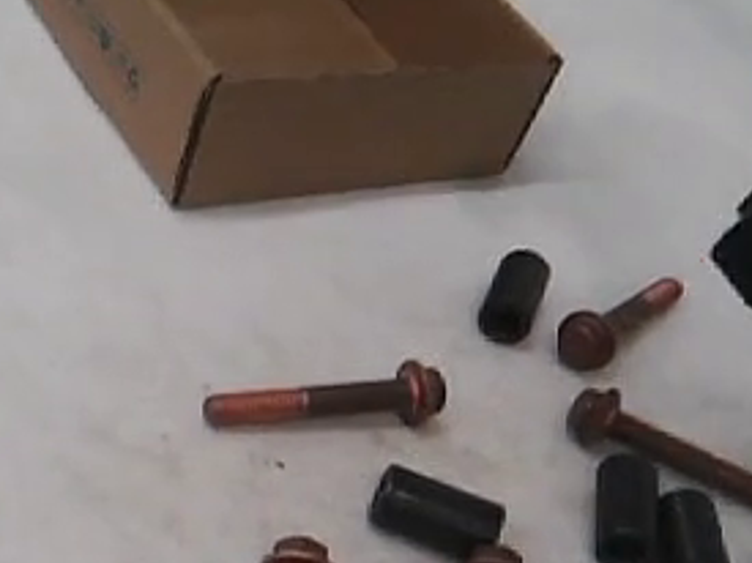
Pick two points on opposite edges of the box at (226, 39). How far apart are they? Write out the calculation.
True size ≈ 17.0 cm
Edge pixels: (53, 39), (542, 39)
Size in the image = 542 - 53 = 489 px
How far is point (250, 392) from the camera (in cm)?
37.7
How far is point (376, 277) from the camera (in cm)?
43.6
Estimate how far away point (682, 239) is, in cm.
50.1
